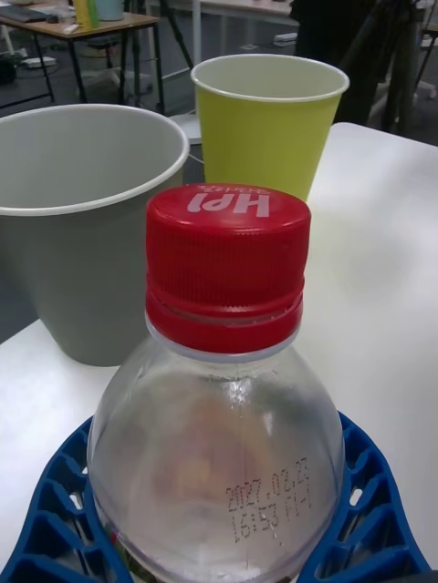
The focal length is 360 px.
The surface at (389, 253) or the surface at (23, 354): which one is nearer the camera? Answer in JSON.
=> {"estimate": "surface at (23, 354)"}
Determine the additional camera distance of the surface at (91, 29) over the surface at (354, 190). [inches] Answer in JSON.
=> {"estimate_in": 60.6}
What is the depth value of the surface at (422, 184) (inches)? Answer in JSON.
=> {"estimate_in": 29.1}
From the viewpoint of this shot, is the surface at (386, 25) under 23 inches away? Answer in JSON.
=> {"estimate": false}
